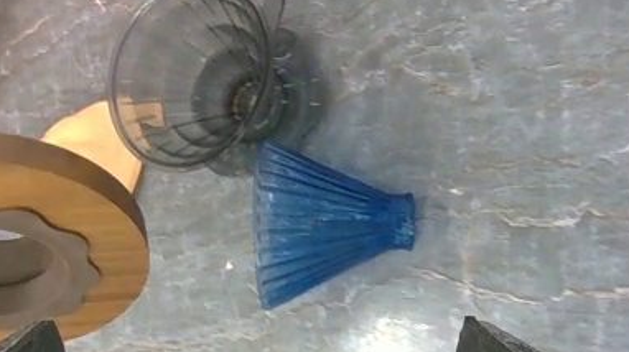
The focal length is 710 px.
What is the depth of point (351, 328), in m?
0.409
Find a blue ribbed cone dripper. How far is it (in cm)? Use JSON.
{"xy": [330, 221], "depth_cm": 36.0}
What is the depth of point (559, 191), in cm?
35.9
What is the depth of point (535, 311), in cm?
36.1
